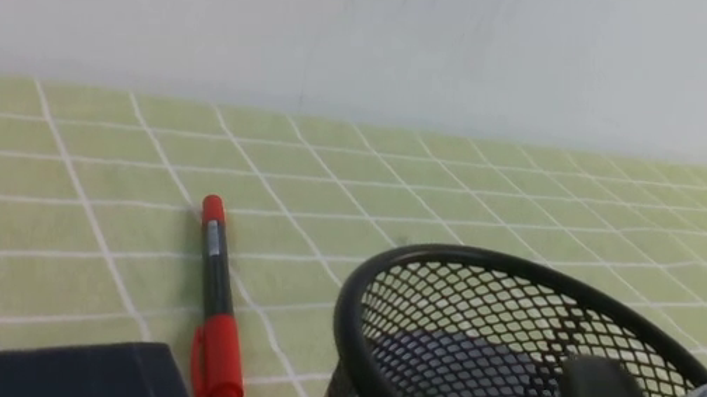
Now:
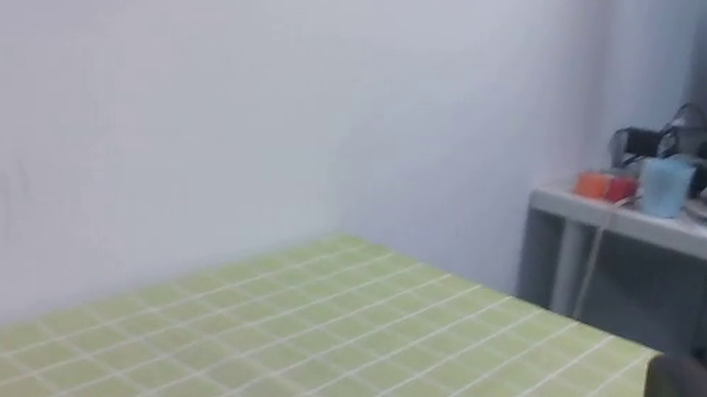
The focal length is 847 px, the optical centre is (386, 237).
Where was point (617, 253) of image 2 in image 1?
out of view
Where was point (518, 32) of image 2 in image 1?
out of view
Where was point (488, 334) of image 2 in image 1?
out of view
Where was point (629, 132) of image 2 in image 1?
out of view
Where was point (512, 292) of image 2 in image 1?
out of view
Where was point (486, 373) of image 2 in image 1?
out of view
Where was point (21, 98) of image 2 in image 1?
out of view
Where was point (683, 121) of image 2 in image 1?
out of view
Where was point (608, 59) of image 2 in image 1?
out of view
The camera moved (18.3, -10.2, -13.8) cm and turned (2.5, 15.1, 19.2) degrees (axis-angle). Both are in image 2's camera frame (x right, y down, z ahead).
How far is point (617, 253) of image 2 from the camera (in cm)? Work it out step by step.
Same point in image 1: out of view, so can't triangulate
Estimated depth ≈ 149.9 cm
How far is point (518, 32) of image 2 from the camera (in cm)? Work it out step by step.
Same point in image 1: out of view, so can't triangulate
Estimated depth ≈ 121.6 cm
